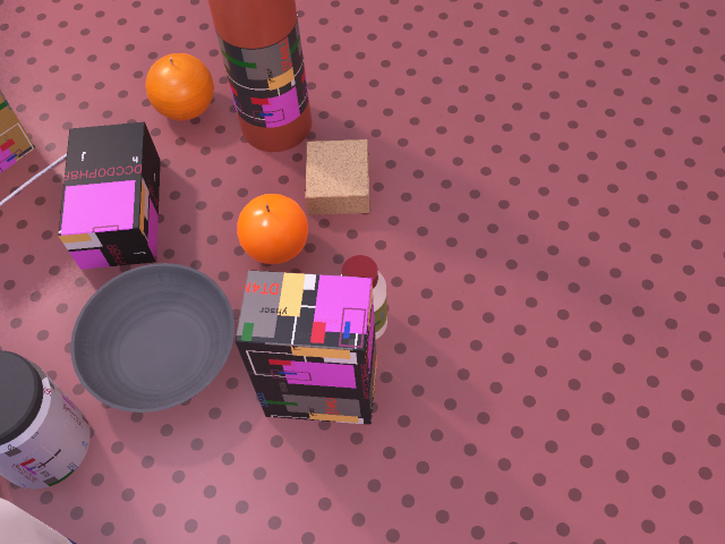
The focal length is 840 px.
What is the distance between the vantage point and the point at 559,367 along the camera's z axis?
2.457ft

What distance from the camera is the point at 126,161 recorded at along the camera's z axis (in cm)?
80.1

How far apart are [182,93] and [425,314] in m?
0.334

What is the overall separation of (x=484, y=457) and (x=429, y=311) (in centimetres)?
14.5

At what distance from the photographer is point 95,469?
720 mm

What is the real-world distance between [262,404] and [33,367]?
18.3 cm

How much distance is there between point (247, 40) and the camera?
740mm

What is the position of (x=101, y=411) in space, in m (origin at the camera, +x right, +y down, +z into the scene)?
(-0.231, 0.124, 0.745)

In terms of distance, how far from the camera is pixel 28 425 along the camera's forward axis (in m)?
0.627

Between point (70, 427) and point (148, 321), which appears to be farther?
point (148, 321)

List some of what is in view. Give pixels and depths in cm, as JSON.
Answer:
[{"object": "bowl", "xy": [152, 338], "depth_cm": 77.4}, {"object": "box", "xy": [309, 345], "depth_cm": 59.5}]

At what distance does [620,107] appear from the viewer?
2.923 feet

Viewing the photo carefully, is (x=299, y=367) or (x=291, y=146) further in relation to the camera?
(x=291, y=146)

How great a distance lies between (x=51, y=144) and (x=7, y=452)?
385 mm

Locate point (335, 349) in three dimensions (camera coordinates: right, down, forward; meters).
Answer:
(-0.019, 0.055, 0.595)

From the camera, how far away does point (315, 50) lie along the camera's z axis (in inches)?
37.28

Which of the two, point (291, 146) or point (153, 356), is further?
point (291, 146)

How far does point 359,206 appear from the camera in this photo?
827 millimetres
